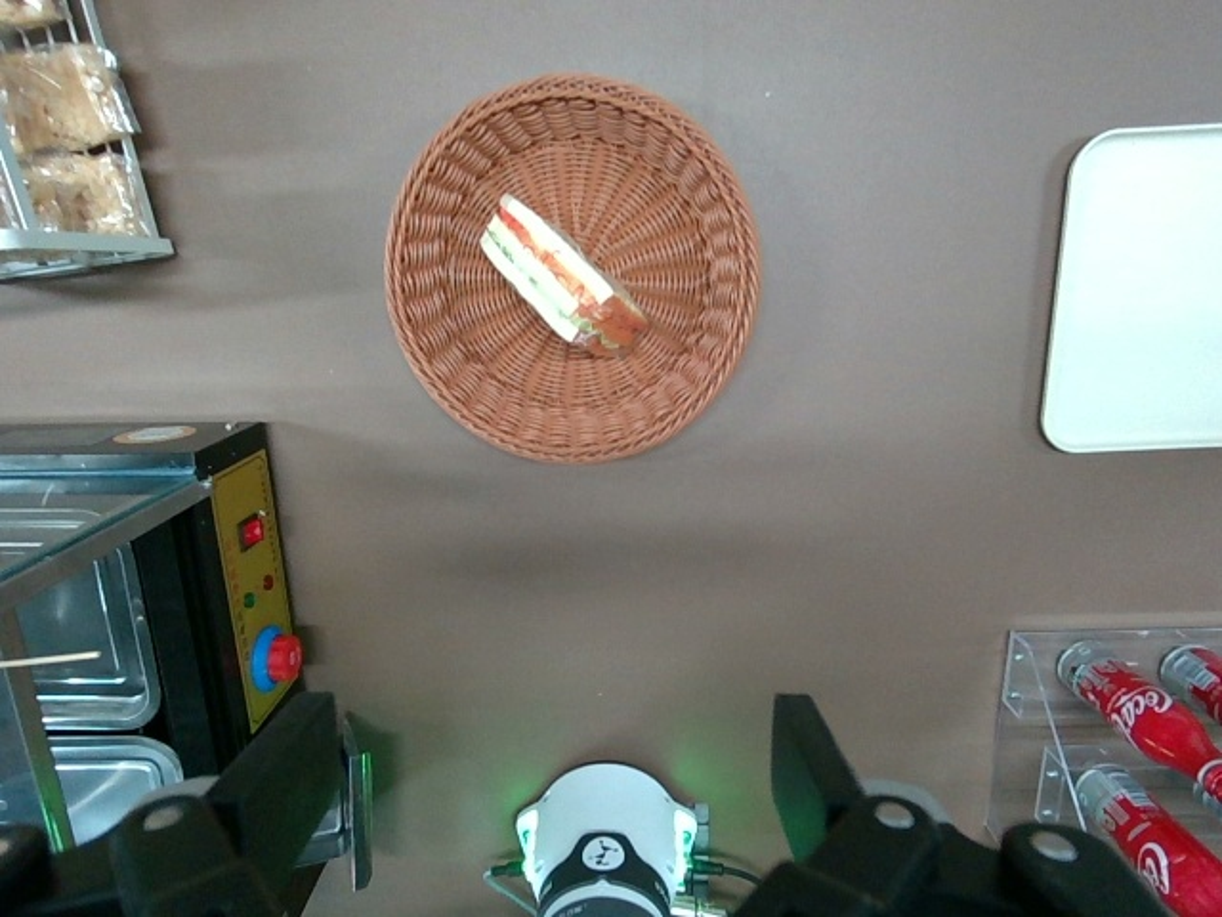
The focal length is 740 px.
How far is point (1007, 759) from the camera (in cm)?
74.9
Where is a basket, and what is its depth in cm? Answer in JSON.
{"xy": [592, 151], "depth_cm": 59.1}
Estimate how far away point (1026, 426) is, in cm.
65.9
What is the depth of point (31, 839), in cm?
10.3
